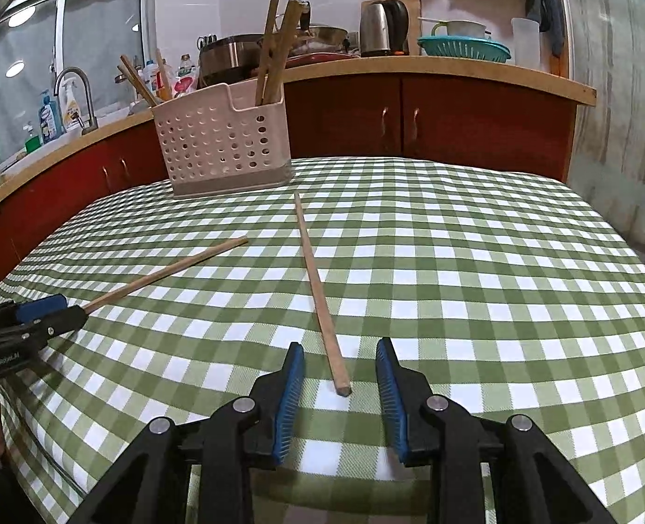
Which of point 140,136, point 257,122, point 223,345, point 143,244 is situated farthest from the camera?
point 140,136

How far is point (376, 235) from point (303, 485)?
0.596 ft

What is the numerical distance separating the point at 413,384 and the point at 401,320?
0.062m

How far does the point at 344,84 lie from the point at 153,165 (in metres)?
0.650

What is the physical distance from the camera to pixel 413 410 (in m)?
0.074

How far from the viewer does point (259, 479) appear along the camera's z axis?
84mm

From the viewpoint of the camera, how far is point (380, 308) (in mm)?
156

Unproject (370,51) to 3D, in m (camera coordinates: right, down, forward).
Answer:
(0.128, -0.622, 0.665)

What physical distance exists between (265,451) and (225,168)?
0.350 metres

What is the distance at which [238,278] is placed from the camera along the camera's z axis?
0.197 metres

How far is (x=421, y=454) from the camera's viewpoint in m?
0.060

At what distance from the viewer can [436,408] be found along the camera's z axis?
2.81 inches

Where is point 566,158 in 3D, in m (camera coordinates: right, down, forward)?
(0.478, -0.218, 0.384)

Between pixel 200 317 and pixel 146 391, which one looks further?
pixel 200 317

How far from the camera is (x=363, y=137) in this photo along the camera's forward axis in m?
0.635

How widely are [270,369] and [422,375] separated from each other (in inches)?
2.82

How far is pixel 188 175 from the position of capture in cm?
35.8

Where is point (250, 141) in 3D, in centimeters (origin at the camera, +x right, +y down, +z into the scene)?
(-8.9, -14.9, 32.3)

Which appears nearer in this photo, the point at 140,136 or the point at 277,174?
the point at 277,174

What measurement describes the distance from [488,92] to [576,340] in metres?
0.516

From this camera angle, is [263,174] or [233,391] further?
[263,174]

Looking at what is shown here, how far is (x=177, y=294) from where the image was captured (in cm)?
18.7

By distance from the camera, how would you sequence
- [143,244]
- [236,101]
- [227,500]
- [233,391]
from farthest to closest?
[236,101], [143,244], [233,391], [227,500]
